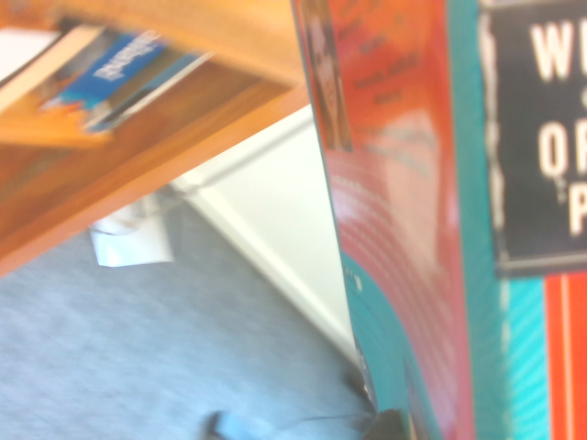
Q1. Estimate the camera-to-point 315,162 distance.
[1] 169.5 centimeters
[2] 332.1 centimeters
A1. [1]

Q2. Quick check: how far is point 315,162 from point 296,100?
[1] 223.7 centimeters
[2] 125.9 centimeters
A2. [2]

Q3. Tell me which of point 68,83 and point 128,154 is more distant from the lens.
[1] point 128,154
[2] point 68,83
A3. [1]

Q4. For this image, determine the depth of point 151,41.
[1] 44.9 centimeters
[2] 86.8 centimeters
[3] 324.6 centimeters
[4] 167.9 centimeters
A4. [1]

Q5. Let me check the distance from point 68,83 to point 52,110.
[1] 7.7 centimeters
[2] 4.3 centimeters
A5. [2]

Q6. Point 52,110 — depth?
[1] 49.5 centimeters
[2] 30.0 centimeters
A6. [1]

